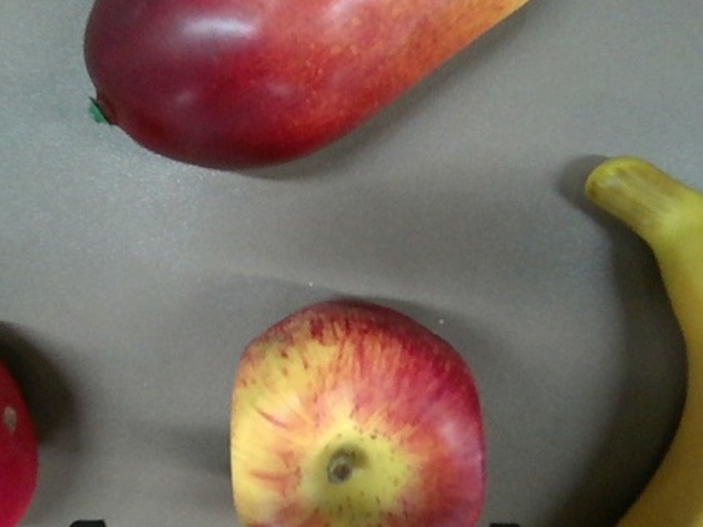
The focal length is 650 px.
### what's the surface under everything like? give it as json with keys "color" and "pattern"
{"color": "grey", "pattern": "plain"}

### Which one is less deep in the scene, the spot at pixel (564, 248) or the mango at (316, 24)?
mango at (316, 24)

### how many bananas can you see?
there's just one banana, partly cut off by the edge.

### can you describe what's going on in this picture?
some fruit, which looks like it could be fake, is spread out on a plain grey surface. there's a red and yellow apple near the bottom, a long red-to-orange fruit like a mango at the top, and part of a yellow banana on the right. a bit of something round and red also pokes in at the left edge.

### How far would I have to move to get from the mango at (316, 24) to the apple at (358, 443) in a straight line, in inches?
3.7

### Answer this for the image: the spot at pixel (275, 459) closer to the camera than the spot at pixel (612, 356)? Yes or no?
yes

